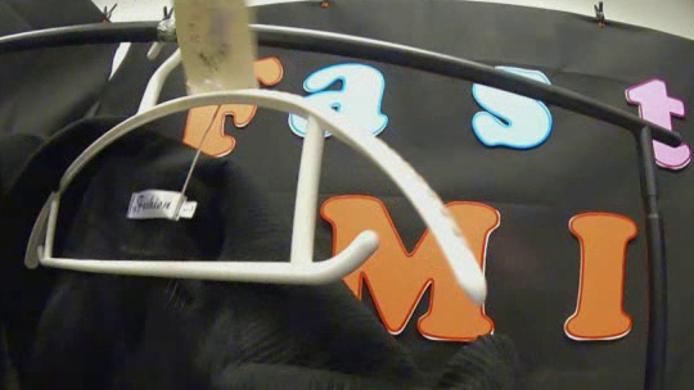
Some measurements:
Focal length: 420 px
the black rail at <433, 63> camera depth: 29.8 centimetres
farther of the surface at <270, 16> and the surface at <428, 39>: the surface at <270, 16>
depth to the surface at <269, 57>: 115.9 centimetres
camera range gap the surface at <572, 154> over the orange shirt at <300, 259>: can't see any orange shirt
